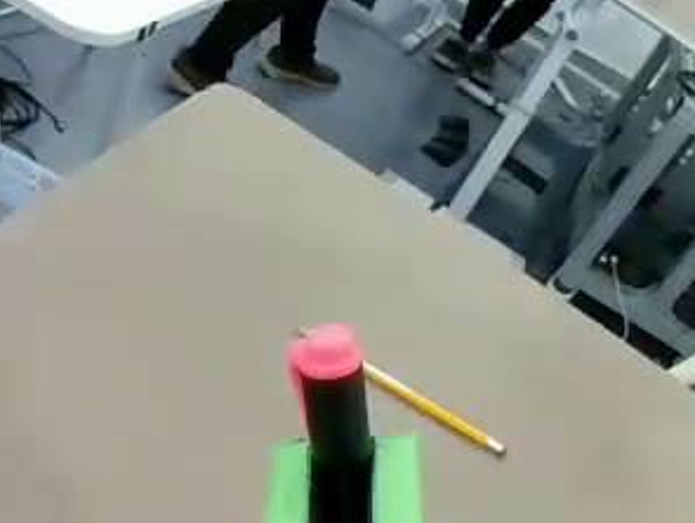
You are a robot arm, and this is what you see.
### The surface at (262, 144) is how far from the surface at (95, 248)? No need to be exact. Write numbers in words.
twenty-four centimetres

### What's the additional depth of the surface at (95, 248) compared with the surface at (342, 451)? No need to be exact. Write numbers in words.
forty-seven centimetres

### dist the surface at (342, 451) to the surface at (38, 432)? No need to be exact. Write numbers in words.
thirty-nine centimetres

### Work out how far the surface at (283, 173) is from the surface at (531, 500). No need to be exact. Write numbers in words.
thirty-seven centimetres

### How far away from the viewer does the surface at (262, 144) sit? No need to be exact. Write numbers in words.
eighty centimetres

